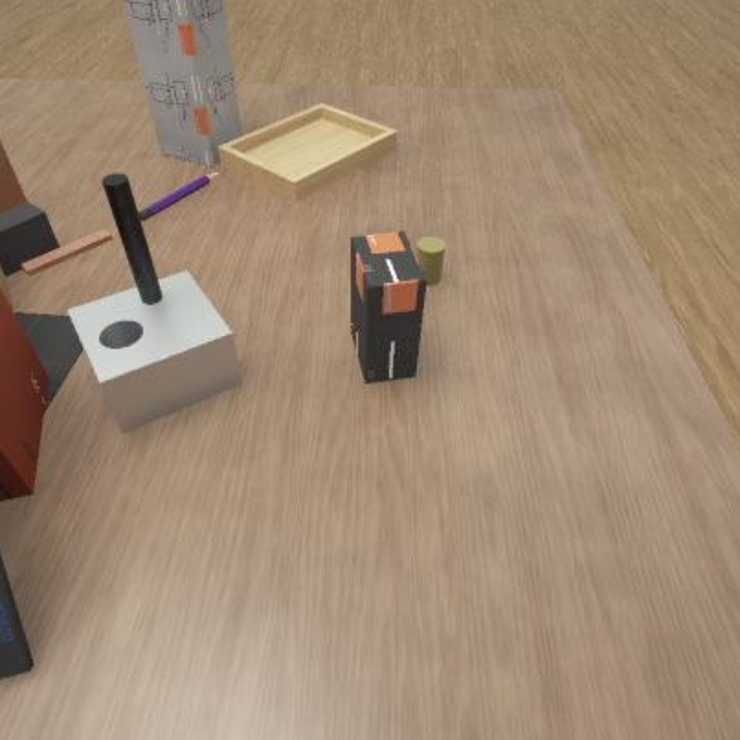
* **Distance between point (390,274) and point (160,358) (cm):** 12.1
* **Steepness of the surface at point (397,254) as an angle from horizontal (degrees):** 0
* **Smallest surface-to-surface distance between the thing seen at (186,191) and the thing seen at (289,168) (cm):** 1.4
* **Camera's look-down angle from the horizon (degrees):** 45
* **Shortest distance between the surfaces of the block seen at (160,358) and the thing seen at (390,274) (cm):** 6.9
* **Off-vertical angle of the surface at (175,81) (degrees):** 0
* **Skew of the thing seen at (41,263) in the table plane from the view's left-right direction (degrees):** 47
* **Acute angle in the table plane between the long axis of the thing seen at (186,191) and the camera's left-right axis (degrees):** 57
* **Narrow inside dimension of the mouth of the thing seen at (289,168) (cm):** 8.2
